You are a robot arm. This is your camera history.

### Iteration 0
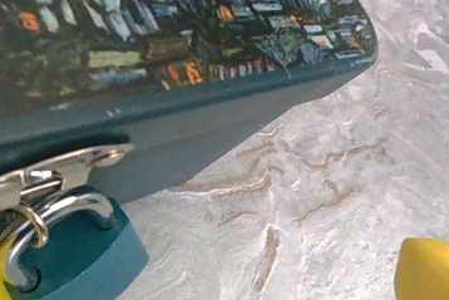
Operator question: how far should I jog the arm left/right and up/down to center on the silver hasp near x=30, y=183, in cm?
2.4cm to the left and 2.9cm up in the gripper frame.


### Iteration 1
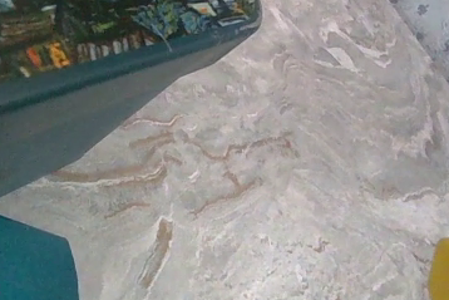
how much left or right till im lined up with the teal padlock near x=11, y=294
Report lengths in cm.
Estimate: 3.2cm to the left.


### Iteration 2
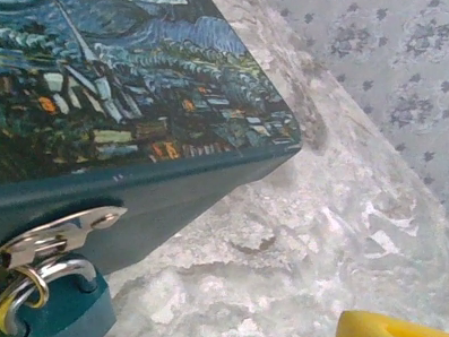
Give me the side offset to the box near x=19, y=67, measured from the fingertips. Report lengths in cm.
2.3cm to the left, more or less.


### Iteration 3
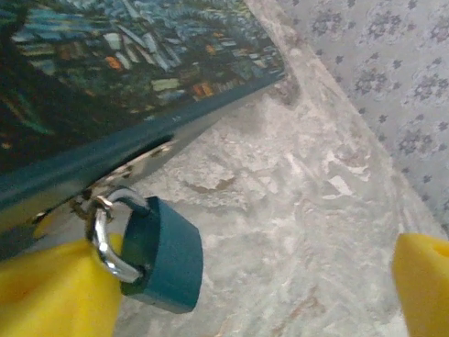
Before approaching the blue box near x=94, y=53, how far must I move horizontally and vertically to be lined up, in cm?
Slide 2.9cm to the left and 5.5cm up.

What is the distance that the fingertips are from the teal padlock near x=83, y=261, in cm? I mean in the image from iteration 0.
The teal padlock near x=83, y=261 is 2.3cm away.

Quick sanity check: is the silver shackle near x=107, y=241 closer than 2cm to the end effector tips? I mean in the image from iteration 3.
No.

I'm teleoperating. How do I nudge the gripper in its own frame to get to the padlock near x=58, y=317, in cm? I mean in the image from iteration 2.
The fingertips need to go 2.1cm to the left, 0.8cm up and 0.4cm back.

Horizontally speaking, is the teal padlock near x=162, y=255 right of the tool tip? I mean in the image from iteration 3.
No.

